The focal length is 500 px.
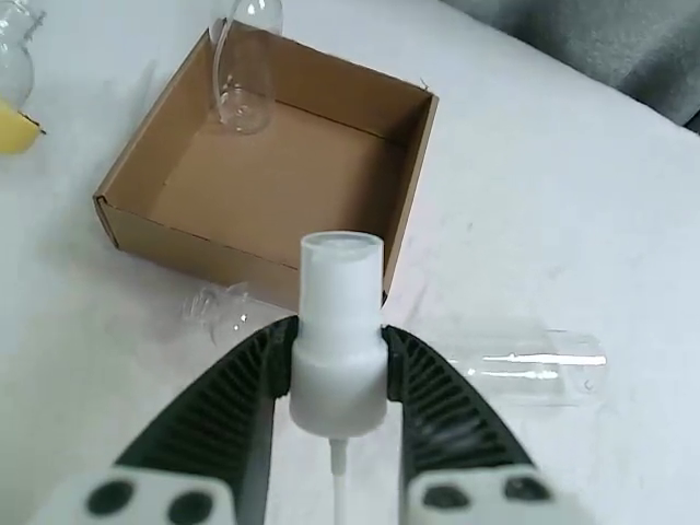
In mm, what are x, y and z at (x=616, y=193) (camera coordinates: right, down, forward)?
(205, -46, 375)

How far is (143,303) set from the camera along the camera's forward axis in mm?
276

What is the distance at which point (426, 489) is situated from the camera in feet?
0.253

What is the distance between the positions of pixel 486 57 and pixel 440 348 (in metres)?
0.266

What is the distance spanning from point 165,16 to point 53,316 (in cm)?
24.4

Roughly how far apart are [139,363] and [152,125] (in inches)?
5.08

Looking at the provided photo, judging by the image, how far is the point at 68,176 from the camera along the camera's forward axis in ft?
1.001

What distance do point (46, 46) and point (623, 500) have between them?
1.524ft

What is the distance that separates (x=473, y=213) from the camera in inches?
13.49

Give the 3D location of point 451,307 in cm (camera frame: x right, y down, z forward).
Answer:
(6.6, 3.3, 30.6)

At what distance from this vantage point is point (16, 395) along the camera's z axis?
0.245 meters

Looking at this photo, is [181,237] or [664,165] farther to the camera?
[664,165]

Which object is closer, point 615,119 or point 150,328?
point 150,328

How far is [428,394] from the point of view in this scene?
0.104 metres

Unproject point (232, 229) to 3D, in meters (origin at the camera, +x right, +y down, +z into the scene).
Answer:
(-0.068, -0.016, 0.305)

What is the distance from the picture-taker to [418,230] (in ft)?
1.076

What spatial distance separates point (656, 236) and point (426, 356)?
0.322m

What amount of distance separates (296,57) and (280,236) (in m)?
0.116

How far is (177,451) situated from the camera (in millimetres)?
85

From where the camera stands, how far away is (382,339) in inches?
4.94
